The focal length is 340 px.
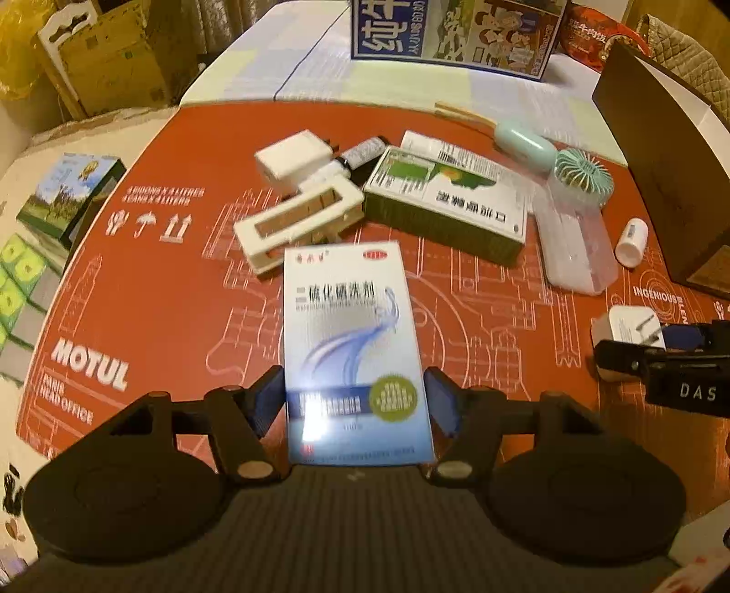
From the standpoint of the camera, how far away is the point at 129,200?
259mm

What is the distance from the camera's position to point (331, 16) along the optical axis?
1.527ft

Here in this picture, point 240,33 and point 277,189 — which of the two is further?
point 240,33

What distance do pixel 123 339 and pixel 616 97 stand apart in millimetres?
607

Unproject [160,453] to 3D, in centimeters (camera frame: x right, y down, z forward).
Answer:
(-4.2, 3.5, 5.8)

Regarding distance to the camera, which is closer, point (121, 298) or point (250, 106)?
point (121, 298)

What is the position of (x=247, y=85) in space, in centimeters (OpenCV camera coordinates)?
(-13.2, -24.9, 34.6)

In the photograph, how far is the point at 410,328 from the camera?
0.156m

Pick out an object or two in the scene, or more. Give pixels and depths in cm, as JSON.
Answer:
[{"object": "white charger", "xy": [292, 154], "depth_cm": 24.5}]

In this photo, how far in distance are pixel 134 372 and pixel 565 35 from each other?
815mm

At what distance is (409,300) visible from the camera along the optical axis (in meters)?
0.164

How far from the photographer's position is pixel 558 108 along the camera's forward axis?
0.343 metres

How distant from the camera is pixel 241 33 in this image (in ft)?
4.075

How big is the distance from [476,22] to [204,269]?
16.48 inches

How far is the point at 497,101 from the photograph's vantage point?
0.336 m

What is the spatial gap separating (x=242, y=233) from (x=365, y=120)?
0.609 ft

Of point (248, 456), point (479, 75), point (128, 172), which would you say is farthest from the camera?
point (479, 75)

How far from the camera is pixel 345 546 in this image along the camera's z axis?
4.2 cm
